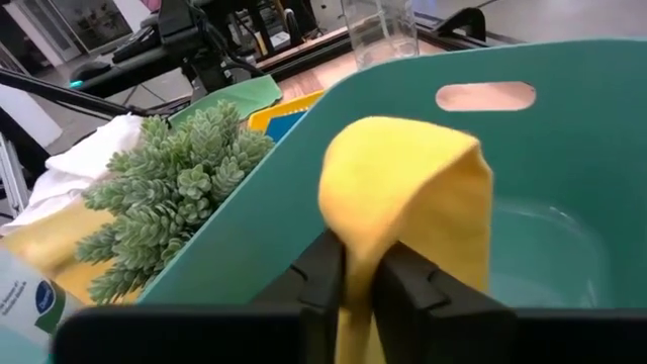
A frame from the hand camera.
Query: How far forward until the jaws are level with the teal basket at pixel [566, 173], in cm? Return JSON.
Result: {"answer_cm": 10.4}
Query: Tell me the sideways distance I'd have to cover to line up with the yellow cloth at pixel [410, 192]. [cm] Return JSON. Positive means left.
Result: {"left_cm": -1.2}
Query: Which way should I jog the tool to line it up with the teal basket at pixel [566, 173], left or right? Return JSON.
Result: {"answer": "right"}
